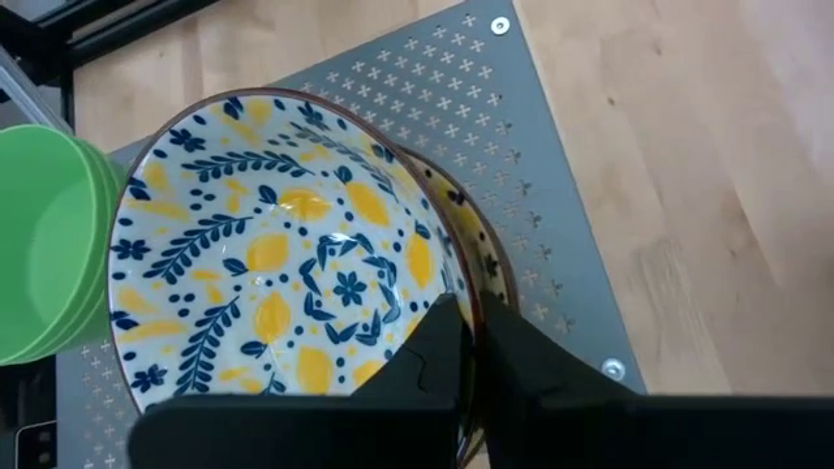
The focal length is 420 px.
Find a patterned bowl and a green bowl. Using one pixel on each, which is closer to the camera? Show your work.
Patterned bowl: pixel (284, 262), depth ≈ 15.7 cm
Green bowl: pixel (56, 214), depth ≈ 24.9 cm
Comparison: 15.7 < 24.9
Answer: patterned bowl
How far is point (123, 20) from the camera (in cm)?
47.3
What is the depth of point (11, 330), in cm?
22.2
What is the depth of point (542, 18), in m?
0.37
